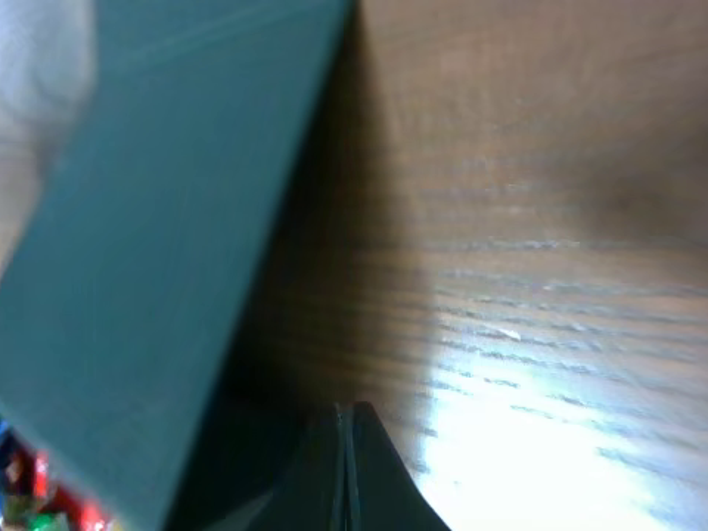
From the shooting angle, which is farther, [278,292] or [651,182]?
[278,292]

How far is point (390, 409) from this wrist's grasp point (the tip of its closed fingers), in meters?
0.078

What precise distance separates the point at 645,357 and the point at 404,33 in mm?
116

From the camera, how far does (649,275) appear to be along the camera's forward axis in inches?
4.60

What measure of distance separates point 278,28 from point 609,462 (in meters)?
0.172

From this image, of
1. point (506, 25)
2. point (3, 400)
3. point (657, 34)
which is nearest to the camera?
point (657, 34)

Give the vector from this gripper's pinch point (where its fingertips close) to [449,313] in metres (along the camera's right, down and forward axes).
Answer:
(0.033, -0.019, 0.056)

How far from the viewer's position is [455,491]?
156 mm

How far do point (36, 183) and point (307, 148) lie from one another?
289mm

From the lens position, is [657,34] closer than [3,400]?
Yes

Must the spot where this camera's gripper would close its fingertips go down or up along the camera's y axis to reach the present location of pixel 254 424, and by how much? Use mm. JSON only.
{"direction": "down", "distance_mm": 29}

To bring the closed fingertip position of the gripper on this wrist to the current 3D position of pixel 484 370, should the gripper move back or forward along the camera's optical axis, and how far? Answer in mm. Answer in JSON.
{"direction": "forward", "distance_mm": 51}

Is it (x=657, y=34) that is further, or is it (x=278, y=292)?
(x=278, y=292)

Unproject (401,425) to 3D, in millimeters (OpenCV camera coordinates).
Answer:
(17, 55, 167)

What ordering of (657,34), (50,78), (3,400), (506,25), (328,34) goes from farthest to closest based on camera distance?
(50,78) → (3,400) → (328,34) → (506,25) → (657,34)

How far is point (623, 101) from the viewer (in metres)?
0.117

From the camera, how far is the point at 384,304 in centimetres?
16.6

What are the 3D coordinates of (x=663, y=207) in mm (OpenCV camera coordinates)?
(73, -14, 114)

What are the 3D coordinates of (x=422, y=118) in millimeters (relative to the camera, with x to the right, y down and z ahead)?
(21, -46, 150)

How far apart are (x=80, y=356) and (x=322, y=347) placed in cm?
8.8

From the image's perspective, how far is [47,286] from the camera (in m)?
0.205

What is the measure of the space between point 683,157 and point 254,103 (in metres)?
0.125

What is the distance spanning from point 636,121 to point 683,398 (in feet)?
0.219

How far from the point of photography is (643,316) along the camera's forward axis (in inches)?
4.66

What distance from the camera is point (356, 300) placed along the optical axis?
17.4 centimetres

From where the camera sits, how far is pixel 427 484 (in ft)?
0.533

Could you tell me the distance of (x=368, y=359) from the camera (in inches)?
6.82
